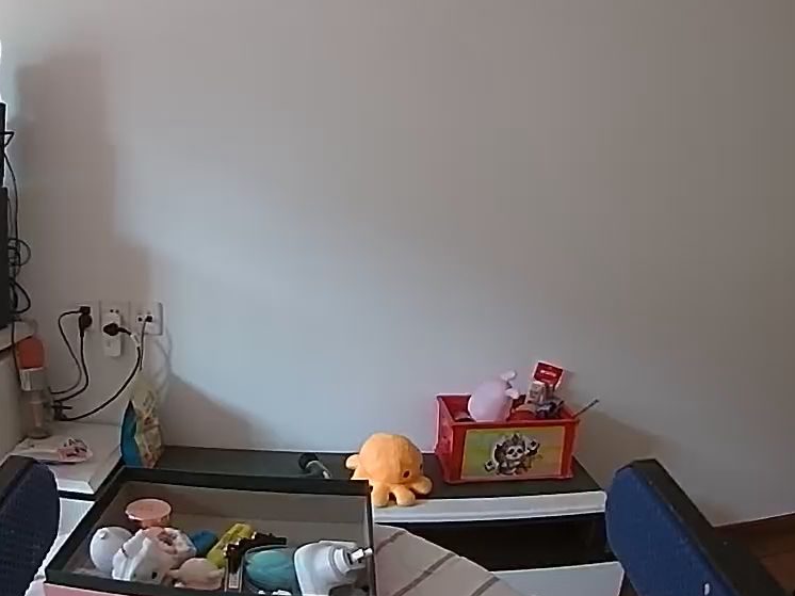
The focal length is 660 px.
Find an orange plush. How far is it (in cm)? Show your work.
Location: (389, 466)
Edge pixels: (366, 439), (416, 504)
Size in pixels = sqrt((416 - 366)^2 + (504 - 439)^2) = 82 px
Real size ≈ 19.1 cm
Distance from the camera = focal length * real size / size in pixels = 660 * 19.1 / 82 = 153.7 cm
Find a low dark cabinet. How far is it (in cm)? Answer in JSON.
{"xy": [490, 503], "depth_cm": 142.0}
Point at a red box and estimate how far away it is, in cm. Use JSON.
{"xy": [506, 450], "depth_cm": 152.6}
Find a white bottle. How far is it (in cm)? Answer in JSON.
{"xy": [330, 567], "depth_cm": 52.2}
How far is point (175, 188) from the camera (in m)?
1.675
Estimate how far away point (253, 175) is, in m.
1.674
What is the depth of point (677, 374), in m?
1.733
